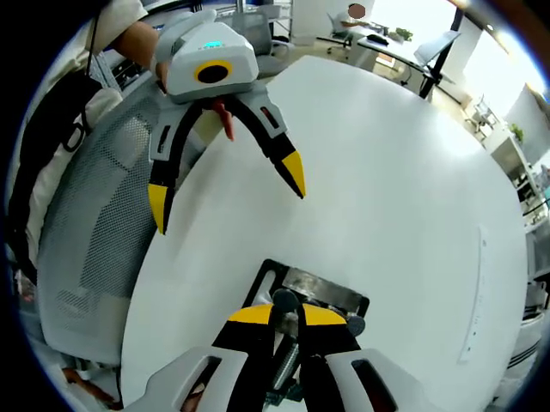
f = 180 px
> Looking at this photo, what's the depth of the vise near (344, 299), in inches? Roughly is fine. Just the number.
6
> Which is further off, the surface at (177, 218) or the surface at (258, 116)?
surface at (177, 218)
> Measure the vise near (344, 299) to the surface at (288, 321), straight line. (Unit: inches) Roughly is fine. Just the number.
2
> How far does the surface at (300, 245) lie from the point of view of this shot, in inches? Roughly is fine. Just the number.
9
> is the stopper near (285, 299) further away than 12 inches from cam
nope
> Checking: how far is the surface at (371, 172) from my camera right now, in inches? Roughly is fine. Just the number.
10
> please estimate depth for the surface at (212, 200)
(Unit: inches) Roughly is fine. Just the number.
9
